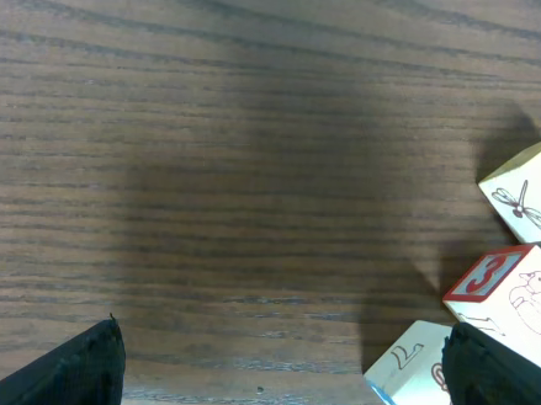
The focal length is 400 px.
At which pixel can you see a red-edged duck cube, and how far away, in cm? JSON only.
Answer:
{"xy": [516, 303], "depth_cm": 13.0}

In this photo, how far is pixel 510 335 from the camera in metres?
0.129

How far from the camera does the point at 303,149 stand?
166mm

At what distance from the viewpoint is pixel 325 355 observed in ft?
0.493

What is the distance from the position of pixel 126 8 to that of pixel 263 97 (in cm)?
7.1

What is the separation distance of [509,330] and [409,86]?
0.351ft

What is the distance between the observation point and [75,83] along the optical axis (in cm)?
16.5

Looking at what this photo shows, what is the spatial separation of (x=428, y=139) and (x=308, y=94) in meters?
0.056

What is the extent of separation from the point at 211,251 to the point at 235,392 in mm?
52

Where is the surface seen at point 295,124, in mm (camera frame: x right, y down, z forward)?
(10, -33, 168)

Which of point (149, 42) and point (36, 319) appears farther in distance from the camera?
point (149, 42)

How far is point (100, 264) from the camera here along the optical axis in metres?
0.151

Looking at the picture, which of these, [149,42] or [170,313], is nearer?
[170,313]

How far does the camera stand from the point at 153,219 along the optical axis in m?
0.156

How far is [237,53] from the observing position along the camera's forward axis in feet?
0.568

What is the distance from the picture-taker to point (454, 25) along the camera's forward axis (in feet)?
0.608

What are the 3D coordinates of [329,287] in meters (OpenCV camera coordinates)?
(0.023, 0.033, 0.156)
